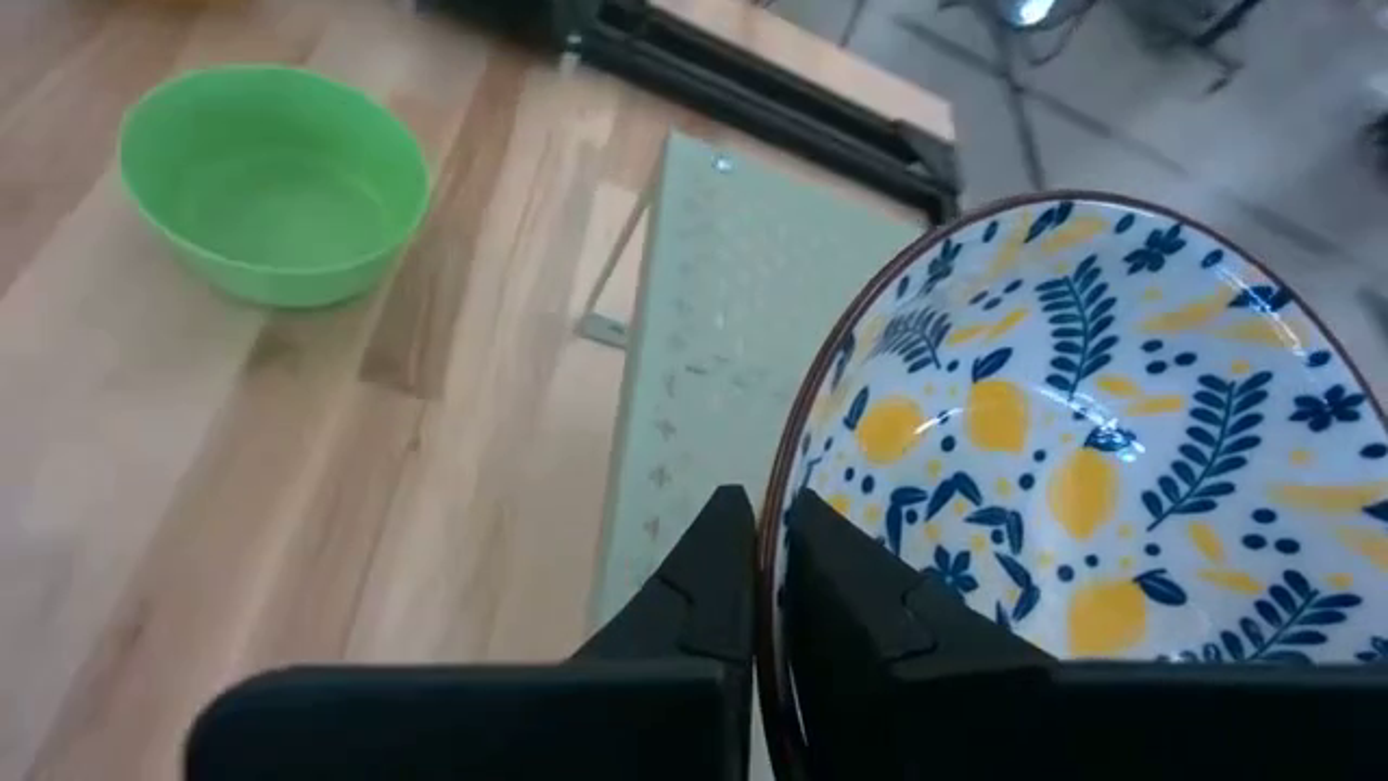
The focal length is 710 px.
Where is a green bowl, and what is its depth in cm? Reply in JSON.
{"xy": [272, 163], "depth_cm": 34.5}
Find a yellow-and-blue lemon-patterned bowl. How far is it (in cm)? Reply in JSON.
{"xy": [1087, 415], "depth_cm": 17.1}
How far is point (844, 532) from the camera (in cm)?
8.8
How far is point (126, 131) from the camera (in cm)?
28.1
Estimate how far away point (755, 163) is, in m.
0.29
